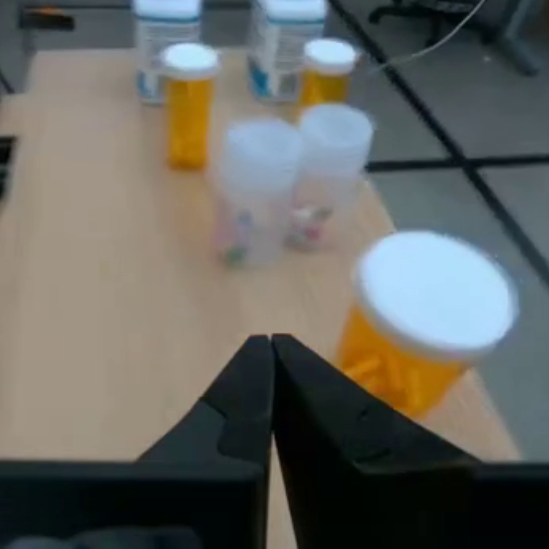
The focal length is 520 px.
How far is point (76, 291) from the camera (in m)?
0.221
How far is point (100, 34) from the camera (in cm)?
254.8
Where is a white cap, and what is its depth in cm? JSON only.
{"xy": [435, 292], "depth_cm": 14.7}
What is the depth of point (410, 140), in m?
2.072
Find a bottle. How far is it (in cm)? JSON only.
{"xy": [178, 23], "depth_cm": 28.4}
